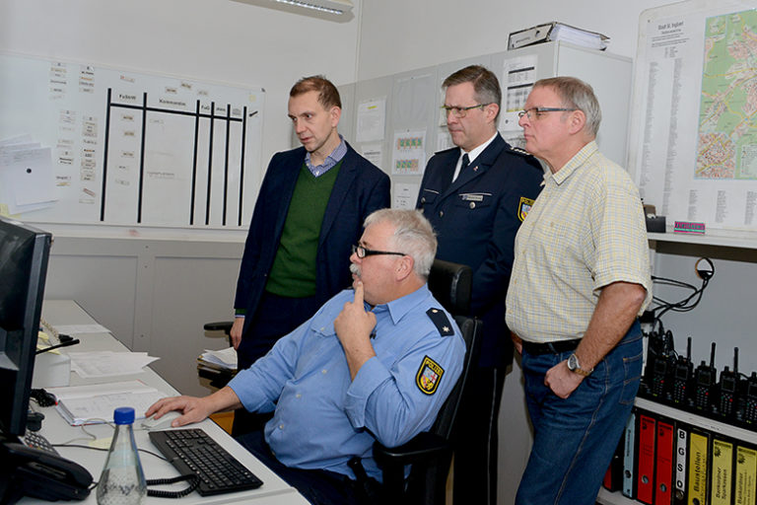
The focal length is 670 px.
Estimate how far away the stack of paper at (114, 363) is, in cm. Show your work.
Endpoints: (70, 364), (158, 359)
Actual span ≈ 28.2 cm
Span in the image = sqrt((158 - 70)^2 + (364 - 359)^2) = 88 px
Distance from the camera = focal length * actual span / span in the image = 670 * 28.2 / 88 = 214.7 cm
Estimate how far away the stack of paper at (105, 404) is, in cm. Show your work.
Endpoints: (55, 406), (167, 395)
Actual span ≈ 29.3 cm
Span in the image = sqrt((167 - 55)^2 + (406 - 395)^2) = 113 px
Distance from the camera = focal length * actual span / span in the image = 670 * 29.3 / 113 = 173.7 cm
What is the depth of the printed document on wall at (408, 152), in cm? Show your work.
Endpoints: (408, 131), (408, 175)
Actual span ≈ 21.7 cm
Span in the image = 175 - 131 = 44 px
Distance from the camera = focal length * actual span / span in the image = 670 * 21.7 / 44 = 330.4 cm
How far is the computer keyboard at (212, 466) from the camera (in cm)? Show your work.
Endpoints: (149, 433), (262, 484)
Actual span ≈ 25.5 cm
Span in the image = sqrt((262 - 149)^2 + (484 - 433)^2) = 124 px
Distance from the camera = focal length * actual span / span in the image = 670 * 25.5 / 124 = 137.8 cm
